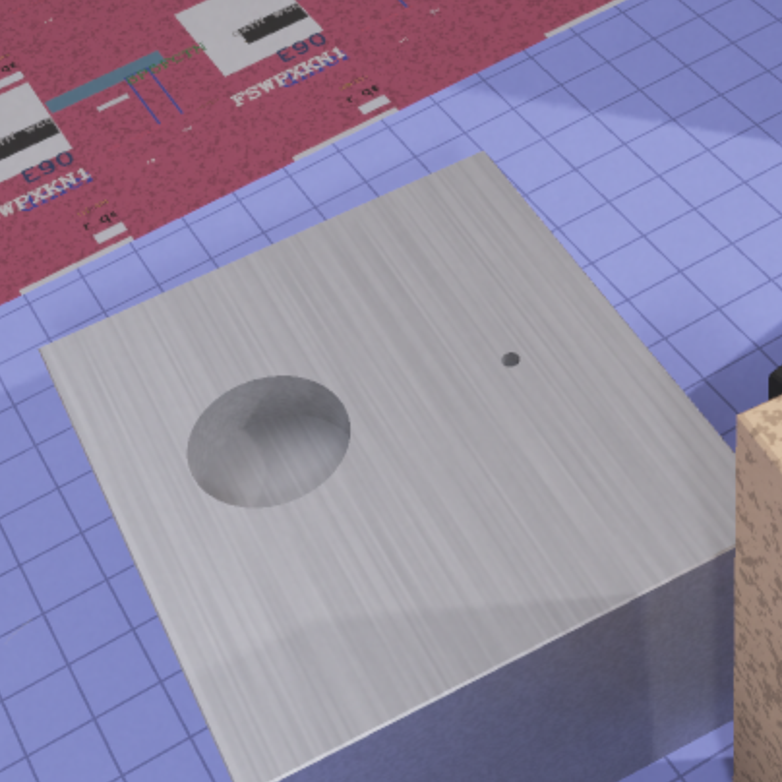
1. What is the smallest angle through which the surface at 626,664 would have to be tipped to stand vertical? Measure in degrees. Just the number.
0
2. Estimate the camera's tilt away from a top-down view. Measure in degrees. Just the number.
41
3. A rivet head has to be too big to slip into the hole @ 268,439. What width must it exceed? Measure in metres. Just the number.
0.04
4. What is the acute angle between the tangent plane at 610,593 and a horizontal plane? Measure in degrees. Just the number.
1
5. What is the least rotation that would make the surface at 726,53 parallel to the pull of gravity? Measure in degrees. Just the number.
90
